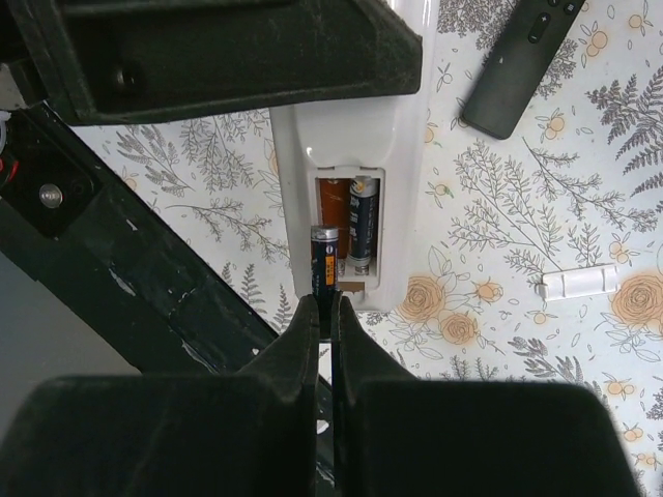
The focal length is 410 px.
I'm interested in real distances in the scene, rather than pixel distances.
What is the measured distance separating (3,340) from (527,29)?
0.505 metres

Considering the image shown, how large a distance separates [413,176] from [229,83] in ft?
0.212

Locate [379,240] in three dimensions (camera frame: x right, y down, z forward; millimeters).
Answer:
(17, -4, 148)

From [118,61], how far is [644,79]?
1.099ft

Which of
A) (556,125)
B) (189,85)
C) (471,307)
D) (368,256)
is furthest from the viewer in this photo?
(471,307)

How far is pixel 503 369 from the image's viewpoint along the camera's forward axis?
337mm

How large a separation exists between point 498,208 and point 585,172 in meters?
0.067

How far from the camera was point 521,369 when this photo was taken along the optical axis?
0.335 meters

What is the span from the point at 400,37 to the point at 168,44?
5.5cm

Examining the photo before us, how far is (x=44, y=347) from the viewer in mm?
372

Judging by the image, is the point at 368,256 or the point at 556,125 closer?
the point at 368,256

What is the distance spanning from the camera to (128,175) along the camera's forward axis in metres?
0.327

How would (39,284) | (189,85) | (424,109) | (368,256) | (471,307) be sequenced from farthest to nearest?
(39,284), (471,307), (368,256), (424,109), (189,85)

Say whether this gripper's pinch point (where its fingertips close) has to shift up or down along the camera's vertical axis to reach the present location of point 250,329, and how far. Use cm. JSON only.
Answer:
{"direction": "down", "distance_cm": 4.7}

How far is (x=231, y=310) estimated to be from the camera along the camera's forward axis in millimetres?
348

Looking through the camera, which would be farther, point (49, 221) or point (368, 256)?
point (49, 221)

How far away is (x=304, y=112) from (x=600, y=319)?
31.3cm

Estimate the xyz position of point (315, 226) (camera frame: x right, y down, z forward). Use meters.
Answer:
(-0.005, -0.009, 0.136)

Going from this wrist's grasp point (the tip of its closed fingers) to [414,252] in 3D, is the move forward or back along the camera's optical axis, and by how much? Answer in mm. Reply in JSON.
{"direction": "forward", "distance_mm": 172}

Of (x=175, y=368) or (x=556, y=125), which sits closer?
(x=556, y=125)

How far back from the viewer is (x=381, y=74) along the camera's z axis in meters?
0.101

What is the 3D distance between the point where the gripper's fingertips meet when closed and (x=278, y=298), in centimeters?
19.6

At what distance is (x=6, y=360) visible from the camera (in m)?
0.380

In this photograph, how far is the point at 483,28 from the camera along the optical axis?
0.282 m

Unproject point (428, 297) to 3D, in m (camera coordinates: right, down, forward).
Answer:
(0.078, 0.036, 0.329)

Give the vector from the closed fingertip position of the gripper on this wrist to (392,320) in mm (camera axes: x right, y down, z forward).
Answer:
(51, 36, 186)

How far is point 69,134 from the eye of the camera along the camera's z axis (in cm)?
32.7
